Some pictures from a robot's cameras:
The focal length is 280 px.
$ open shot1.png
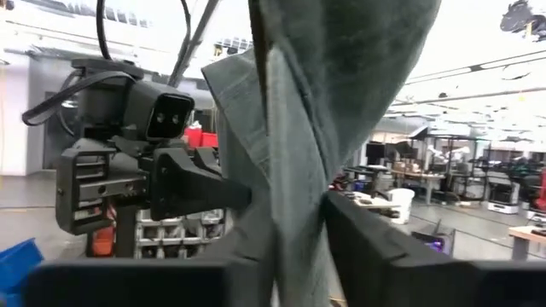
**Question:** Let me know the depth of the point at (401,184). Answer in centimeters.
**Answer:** 575.7 cm.

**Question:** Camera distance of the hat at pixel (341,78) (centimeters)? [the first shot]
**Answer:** 9.8 cm.

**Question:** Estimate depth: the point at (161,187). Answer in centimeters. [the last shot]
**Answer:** 22.7 cm.

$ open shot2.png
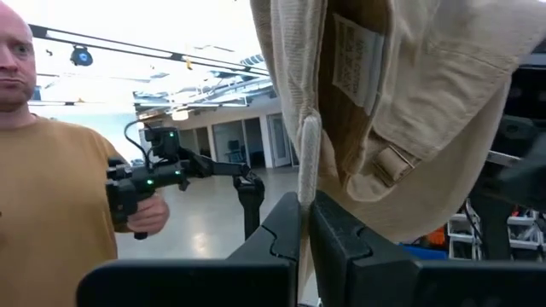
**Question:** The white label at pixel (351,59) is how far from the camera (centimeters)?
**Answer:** 12.8 cm.

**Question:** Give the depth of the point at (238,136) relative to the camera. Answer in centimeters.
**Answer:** 579.4 cm.

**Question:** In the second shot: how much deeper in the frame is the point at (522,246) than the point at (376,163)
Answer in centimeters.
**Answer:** 166.6 cm.

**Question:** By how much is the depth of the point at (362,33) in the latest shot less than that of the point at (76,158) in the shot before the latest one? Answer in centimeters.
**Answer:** 6.1 cm.

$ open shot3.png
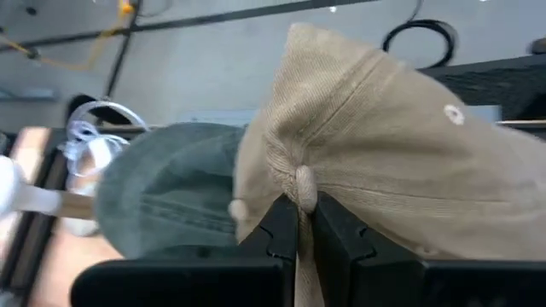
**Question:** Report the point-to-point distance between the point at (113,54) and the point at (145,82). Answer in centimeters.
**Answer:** 49.2 cm.

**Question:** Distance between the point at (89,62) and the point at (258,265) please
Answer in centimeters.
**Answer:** 261.5 cm.

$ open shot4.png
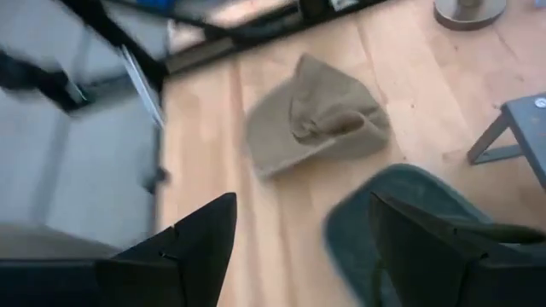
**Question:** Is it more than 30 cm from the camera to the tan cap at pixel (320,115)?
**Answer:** Yes.

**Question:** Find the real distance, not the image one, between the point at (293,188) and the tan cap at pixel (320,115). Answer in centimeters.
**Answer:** 12.0 cm.

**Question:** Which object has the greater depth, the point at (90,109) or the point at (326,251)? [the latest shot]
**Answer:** The point at (90,109).

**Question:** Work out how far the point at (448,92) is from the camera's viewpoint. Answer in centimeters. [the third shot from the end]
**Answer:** 14.0 cm.

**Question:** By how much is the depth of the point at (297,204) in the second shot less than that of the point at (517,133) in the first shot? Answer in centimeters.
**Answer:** 522.1 cm.

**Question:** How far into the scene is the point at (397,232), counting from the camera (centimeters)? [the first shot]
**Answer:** 6.9 cm.

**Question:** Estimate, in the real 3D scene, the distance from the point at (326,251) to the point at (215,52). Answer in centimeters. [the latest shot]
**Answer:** 45.8 cm.

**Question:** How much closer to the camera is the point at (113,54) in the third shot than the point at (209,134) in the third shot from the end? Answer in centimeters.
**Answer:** 363.8 cm.

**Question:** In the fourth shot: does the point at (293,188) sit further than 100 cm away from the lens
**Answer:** No.

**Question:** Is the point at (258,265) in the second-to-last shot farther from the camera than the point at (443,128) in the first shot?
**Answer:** No.

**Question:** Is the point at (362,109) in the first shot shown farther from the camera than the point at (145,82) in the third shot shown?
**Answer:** No.

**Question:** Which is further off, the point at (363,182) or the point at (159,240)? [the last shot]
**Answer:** The point at (363,182).

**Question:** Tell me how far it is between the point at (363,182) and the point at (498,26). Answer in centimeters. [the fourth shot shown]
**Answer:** 31.3 cm.

